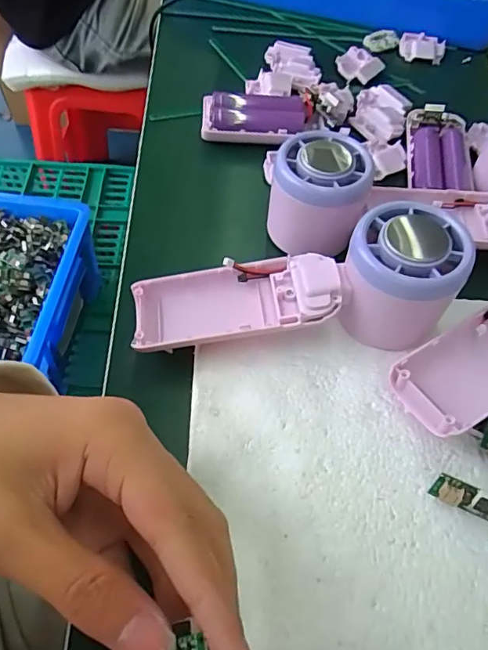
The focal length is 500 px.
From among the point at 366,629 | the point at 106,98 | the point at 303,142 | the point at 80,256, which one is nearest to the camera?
the point at 366,629

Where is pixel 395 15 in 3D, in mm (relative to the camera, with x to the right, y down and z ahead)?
(133, -268, 469)

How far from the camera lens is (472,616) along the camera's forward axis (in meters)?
0.197

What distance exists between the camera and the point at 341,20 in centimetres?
48.6

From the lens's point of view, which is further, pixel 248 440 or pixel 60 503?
pixel 248 440

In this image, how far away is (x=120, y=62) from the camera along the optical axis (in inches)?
32.90

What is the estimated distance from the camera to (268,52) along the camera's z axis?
43.0 cm

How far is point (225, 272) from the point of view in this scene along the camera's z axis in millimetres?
271

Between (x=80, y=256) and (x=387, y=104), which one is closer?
(x=387, y=104)

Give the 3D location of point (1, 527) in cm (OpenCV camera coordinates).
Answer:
(-7.5, 6.4, 14.8)

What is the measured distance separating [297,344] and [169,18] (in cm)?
36.8

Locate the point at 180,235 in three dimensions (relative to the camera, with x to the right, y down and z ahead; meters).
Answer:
(-0.056, -0.075, 0.443)

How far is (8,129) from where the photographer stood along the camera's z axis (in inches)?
59.49

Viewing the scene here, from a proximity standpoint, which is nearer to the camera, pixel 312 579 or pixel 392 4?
pixel 312 579

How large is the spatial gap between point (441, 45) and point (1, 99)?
1398mm

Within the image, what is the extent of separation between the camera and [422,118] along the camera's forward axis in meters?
0.385

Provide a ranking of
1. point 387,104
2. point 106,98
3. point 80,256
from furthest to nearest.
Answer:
point 106,98 > point 80,256 > point 387,104

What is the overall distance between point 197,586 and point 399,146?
335 mm

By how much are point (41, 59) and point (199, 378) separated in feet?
2.802

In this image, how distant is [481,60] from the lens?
1.541ft

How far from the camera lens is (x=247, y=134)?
0.369 m

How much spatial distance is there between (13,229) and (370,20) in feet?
1.485

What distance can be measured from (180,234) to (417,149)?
0.197 metres
